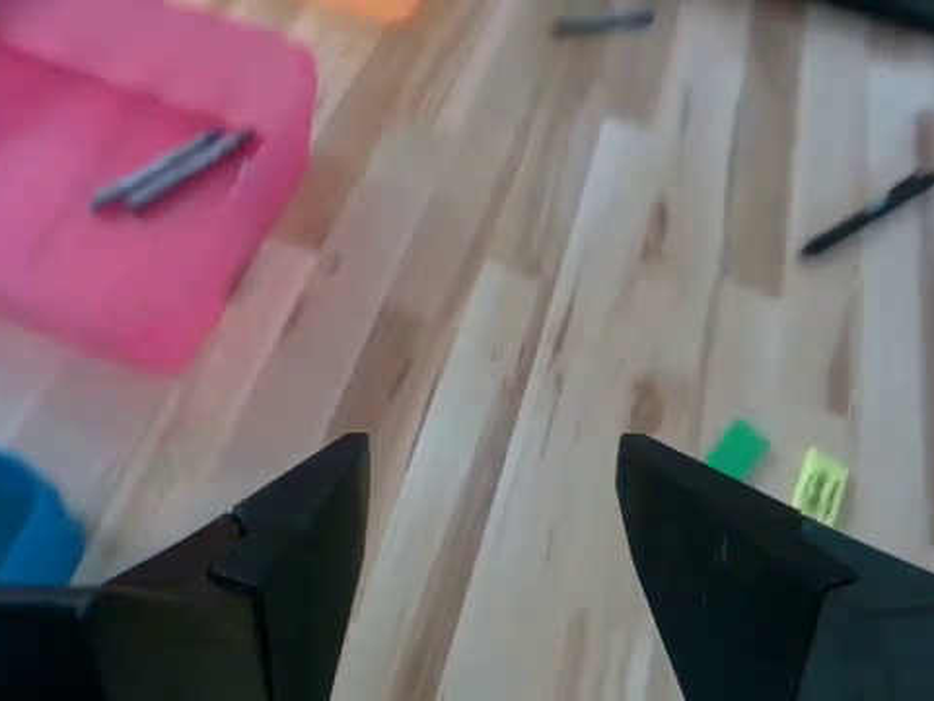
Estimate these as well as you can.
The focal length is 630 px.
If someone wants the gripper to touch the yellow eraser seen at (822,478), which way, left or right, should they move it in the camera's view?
right
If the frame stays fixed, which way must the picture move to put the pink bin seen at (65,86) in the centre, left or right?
right
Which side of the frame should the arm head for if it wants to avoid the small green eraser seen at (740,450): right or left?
left
